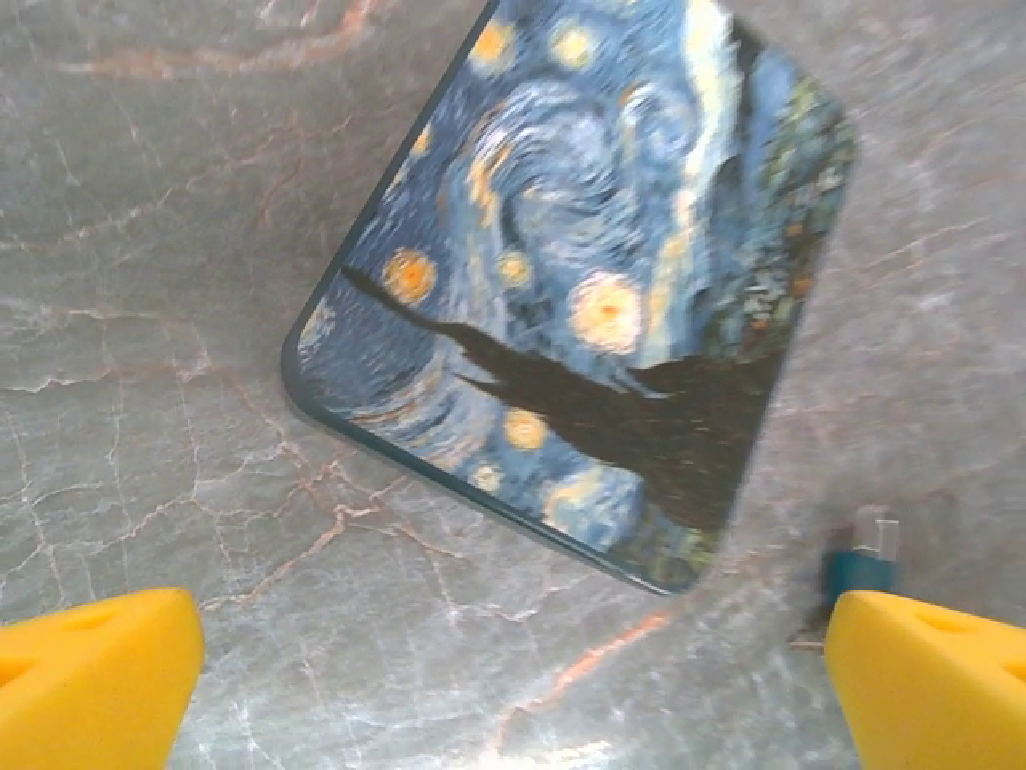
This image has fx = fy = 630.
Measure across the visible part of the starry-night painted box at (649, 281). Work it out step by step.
Physical size: about 12.6 cm
Endpoints: (400, 151), (785, 353)
Size in the image = sqrt((785 - 400)^2 + (353 - 151)^2) = 435 px
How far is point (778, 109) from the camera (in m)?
0.201
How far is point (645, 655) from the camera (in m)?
0.248
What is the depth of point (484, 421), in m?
0.156
